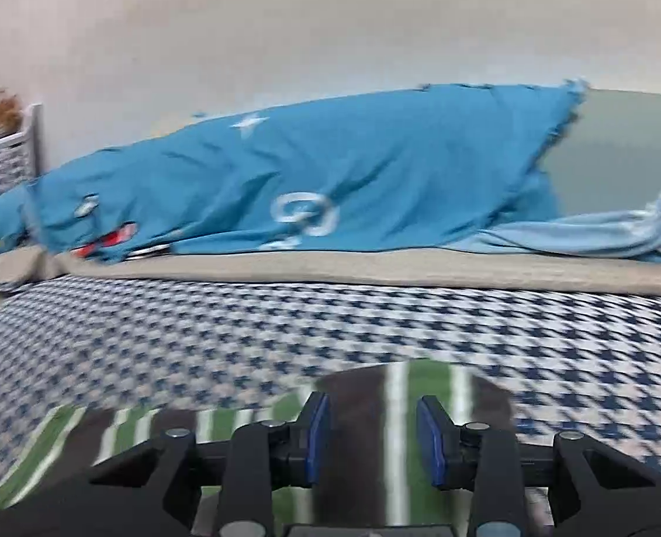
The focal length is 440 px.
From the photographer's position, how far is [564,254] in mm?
326

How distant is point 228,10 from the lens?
496 mm

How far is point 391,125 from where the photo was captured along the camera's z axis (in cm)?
39.5

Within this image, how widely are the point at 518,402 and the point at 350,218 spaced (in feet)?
0.825

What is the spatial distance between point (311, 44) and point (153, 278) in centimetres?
34.1

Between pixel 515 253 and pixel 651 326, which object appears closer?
pixel 651 326

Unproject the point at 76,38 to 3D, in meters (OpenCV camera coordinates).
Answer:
(-0.470, -0.425, 0.618)

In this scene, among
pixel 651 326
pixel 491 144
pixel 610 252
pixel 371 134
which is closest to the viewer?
pixel 651 326

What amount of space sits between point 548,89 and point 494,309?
207 mm

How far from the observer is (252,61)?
1.687ft

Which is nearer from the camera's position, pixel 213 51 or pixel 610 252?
pixel 610 252

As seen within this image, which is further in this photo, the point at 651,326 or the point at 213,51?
the point at 213,51

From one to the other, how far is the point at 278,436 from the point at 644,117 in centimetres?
39.0

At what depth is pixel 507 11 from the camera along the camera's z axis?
0.367 metres

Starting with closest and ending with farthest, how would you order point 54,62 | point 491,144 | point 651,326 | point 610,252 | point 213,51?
1. point 651,326
2. point 610,252
3. point 491,144
4. point 213,51
5. point 54,62

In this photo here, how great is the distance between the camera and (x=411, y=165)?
0.390 meters

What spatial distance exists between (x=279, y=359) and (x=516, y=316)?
17.8cm

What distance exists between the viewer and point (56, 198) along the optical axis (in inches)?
25.25

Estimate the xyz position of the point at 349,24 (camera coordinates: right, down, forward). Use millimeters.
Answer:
(16, -281, 445)

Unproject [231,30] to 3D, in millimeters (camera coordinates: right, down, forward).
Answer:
(-136, -316, 507)

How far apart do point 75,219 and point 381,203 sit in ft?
1.694

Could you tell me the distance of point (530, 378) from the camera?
0.241 meters

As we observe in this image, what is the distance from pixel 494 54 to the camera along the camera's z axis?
0.388 m
